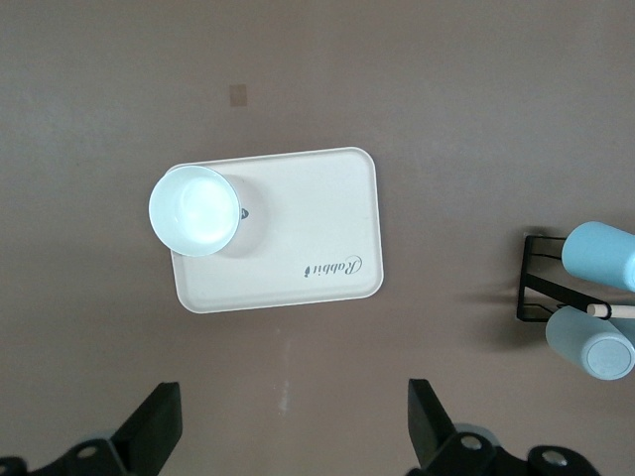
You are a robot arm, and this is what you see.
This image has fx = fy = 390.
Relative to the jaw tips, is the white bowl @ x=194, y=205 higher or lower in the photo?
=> Higher.
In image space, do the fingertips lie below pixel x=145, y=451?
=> No.
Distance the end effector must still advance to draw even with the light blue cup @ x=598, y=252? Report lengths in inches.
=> 11.1 inches.
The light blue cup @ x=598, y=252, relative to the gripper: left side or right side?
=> Right.
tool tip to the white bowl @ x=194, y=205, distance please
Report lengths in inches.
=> 16.7 inches.
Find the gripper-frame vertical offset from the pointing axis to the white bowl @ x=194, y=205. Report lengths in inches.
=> Up: 3.2 inches.
